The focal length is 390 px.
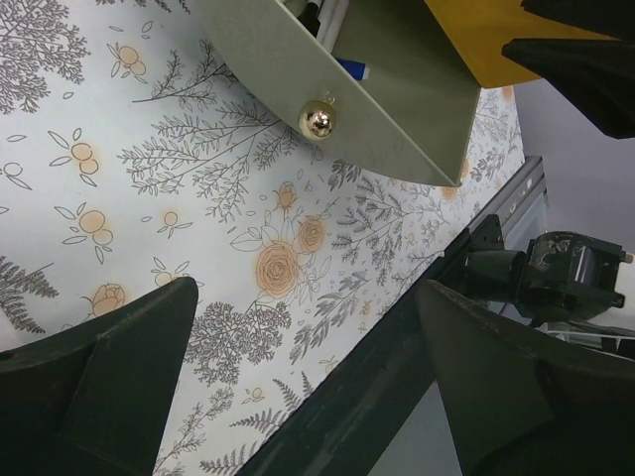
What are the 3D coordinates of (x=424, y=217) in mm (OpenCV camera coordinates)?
(123, -26, 417)

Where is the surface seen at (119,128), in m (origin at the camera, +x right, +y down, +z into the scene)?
(-0.105, -0.062, 0.212)

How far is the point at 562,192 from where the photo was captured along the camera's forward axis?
637 mm

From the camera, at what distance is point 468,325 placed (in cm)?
10.2

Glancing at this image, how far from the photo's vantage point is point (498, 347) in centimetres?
8.6

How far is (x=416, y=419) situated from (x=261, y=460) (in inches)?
8.24

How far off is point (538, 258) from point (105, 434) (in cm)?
41.5

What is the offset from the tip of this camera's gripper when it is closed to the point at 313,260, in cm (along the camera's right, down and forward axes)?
(0.4, -0.3, 16.3)

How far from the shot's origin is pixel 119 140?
213 mm

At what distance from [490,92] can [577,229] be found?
30.9 cm

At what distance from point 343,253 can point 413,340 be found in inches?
5.85

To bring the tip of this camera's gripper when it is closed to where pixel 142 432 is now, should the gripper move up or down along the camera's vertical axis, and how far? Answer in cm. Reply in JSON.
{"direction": "down", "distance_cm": 3.3}

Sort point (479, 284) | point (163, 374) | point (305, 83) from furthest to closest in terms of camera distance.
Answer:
point (479, 284) → point (305, 83) → point (163, 374)

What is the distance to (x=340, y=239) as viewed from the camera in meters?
0.333

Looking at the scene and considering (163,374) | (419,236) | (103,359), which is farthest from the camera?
(419,236)

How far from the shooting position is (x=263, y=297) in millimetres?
281

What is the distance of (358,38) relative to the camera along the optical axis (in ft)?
0.972

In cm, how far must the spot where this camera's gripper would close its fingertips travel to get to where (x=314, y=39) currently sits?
11.7

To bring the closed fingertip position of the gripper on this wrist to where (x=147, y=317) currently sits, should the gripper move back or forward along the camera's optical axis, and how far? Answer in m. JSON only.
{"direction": "back", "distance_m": 0.043}

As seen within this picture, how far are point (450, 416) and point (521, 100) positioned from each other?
62.9 cm

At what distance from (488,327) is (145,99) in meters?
0.213

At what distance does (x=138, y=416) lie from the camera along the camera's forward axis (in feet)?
0.330

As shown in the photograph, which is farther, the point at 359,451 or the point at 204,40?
the point at 359,451

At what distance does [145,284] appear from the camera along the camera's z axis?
225 millimetres

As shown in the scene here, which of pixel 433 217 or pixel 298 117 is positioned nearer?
pixel 298 117

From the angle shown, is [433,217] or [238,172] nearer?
[238,172]

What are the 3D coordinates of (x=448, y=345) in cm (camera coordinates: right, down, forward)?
(4.2, 3.1, 11.7)
